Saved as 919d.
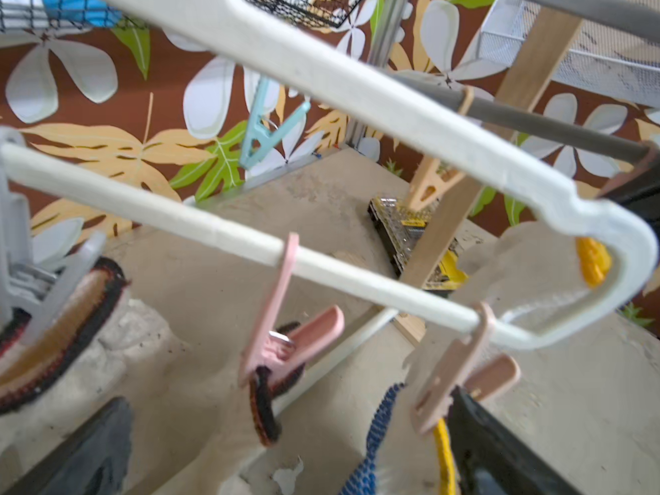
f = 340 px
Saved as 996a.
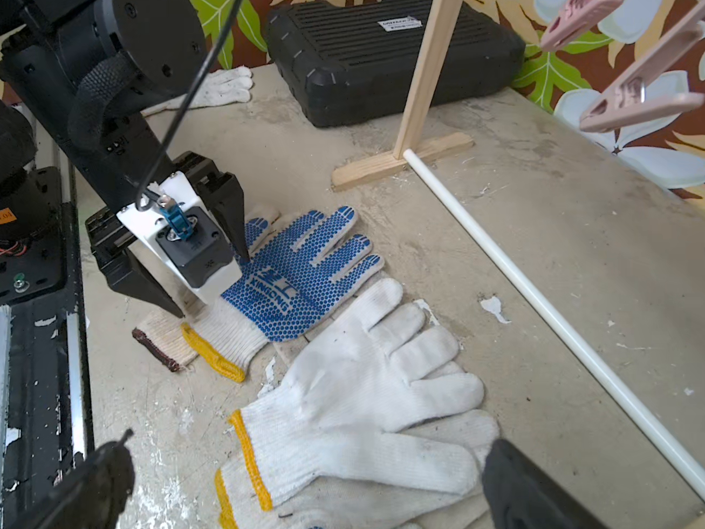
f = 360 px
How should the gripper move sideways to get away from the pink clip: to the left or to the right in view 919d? Left
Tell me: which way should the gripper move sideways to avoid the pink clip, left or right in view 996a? Left
